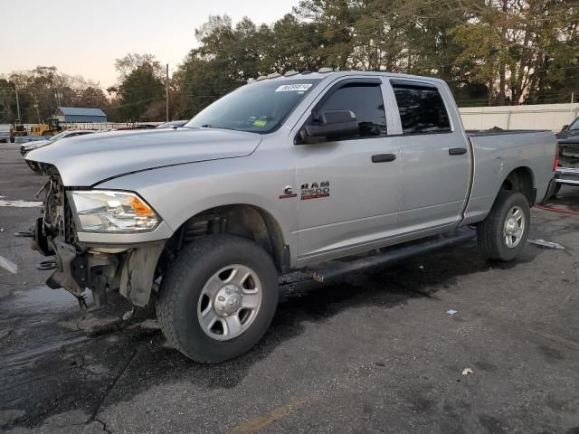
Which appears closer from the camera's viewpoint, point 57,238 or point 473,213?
point 57,238

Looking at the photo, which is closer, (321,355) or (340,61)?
(321,355)

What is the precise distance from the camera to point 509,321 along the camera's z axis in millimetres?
4012

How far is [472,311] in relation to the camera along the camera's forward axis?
4.22 meters

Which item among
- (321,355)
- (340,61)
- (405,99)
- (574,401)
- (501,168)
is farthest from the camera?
(340,61)

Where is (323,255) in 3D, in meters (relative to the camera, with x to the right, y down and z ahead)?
(0.27, 0.31, 3.86)

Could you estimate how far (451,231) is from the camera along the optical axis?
5594 mm

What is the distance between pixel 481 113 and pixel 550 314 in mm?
32415

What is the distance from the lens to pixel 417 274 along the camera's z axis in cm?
532

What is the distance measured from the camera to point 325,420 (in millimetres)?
2666

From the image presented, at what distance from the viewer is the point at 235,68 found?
6438cm

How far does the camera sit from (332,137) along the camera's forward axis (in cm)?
360

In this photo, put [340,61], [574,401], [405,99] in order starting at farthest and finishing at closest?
[340,61] > [405,99] > [574,401]

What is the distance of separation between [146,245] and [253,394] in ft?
3.70

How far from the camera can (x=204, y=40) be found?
72.4m

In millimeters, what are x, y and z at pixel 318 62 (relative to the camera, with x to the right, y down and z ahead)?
(3298, -17299, 53406)

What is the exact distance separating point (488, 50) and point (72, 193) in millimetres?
29159

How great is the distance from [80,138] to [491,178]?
411 centimetres

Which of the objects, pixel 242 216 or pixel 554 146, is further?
pixel 554 146

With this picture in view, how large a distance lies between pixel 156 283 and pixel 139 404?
79 centimetres

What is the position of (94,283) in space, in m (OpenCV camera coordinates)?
(-1.25, 0.42, 3.04)

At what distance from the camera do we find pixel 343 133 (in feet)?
11.5

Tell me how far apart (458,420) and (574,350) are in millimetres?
1409
